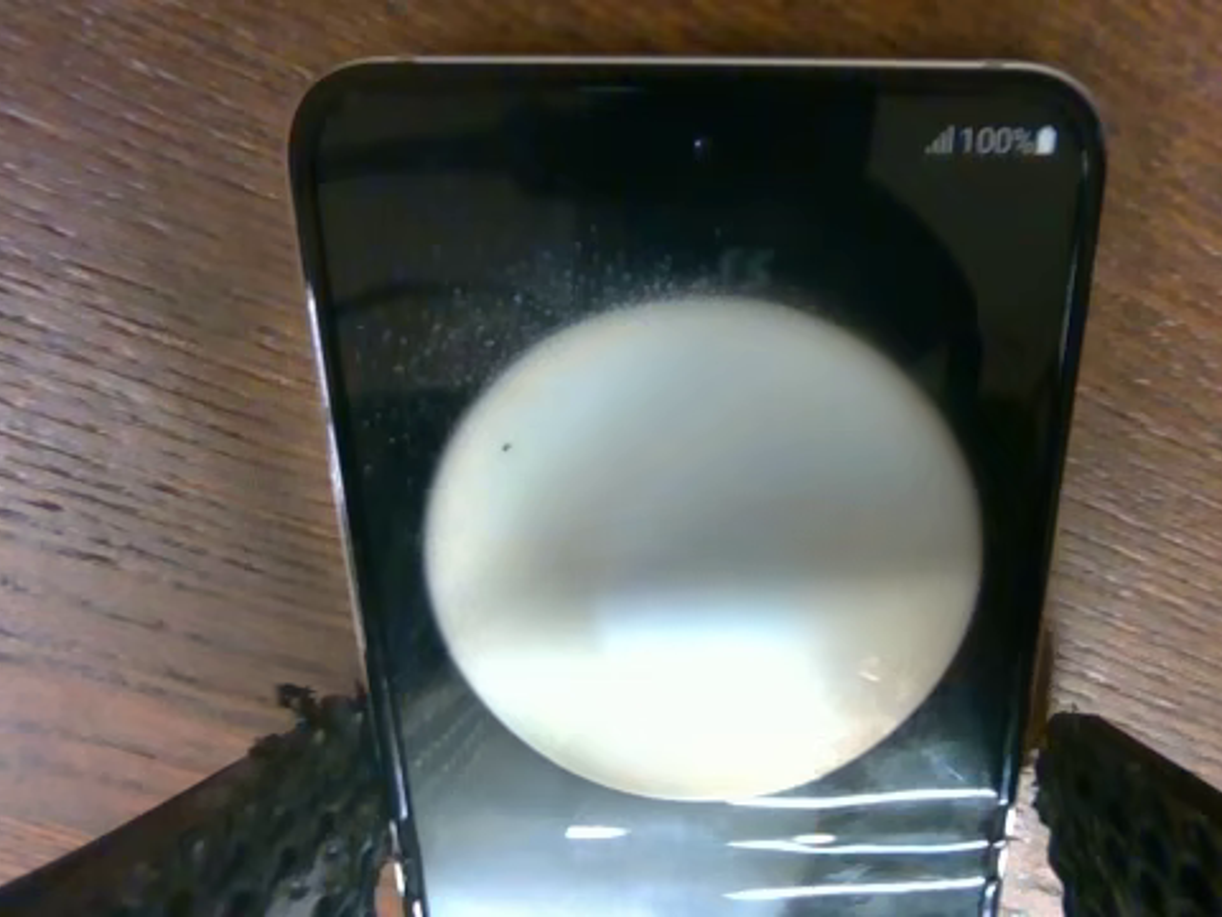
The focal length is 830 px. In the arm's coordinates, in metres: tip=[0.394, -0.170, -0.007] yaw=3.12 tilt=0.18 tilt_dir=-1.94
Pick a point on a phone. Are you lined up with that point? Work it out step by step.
Phone: at (770, 240)
Going straight down, the gripper lands at: (726, 752)
Error right in the picture ~ 0.004 m
Error up in the picture ~ 0.057 m
Picture right, in the arm's axes = (cos(yaw), sin(yaw)) = (cos(3.12), sin(3.12)) = (-1.000, 0.022)
Picture up, in the arm's axes = (-sin(yaw), cos(yaw)) = (-0.022, -1.000)
Move = error right * picture right + error up * picture up = 0.004 * (-1.000, 0.022) + 0.057 * (-0.022, -1.000) = (-0.005, -0.057) m
New position = tip + move = (0.394, -0.170) + (-0.005, -0.057) = (0.389, -0.227) m
Length of the move = sqrt((-0.005)**2 + (-0.057)**2) = 0.057 m
Lined up (within 0.02 m)? 0.057 >= 0.02, so no
